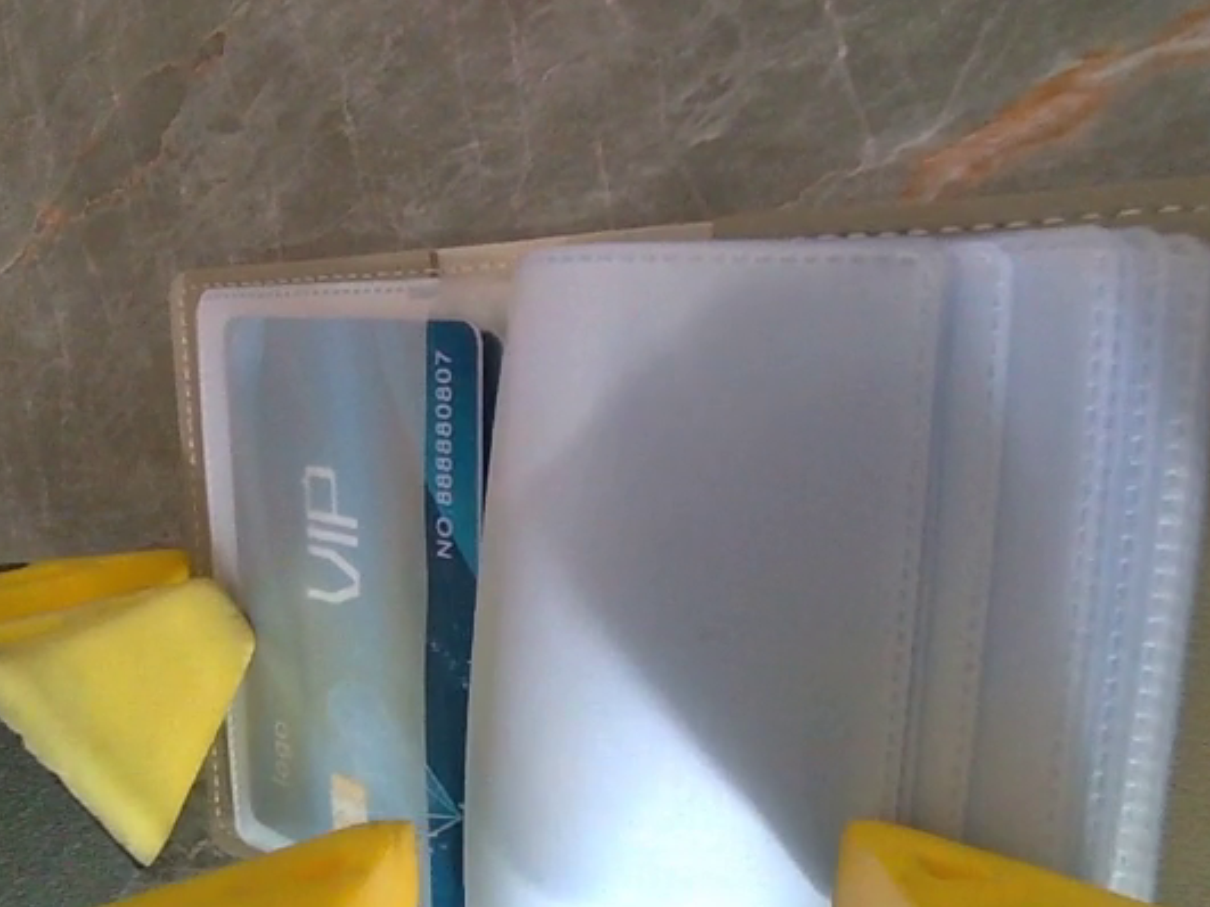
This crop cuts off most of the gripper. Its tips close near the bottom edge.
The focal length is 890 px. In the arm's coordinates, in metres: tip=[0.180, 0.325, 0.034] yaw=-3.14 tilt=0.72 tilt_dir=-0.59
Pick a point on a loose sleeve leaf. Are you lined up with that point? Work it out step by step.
Loose sleeve leaf: at (691, 632)
Where the gripper would land if it went straight down: (651, 854)
Offset right in the picture: about 0.005 m
Offset up in the picture: about 0.025 m
Picture right, in the arm's axes = (cos(yaw), sin(yaw)) = (cos(-3.14), sin(-3.14)) = (-1.000, -0.002)
Picture up, in the arm's axes = (-sin(yaw), cos(yaw)) = (0.002, -1.000)
Move = offset right * picture right + offset up * picture up = 0.005 * (-1.000, -0.002) + 0.025 * (0.002, -1.000) = (-0.005, -0.025) m
Goal = tip + move = (0.180, 0.325) + (-0.005, -0.025) = (0.175, 0.300) m
Length of the move = sqrt((-0.005)^2 + (-0.025)^2) = 0.025 m
Lined up (within 0.02 m)? 0.025 >= 0.02, so no
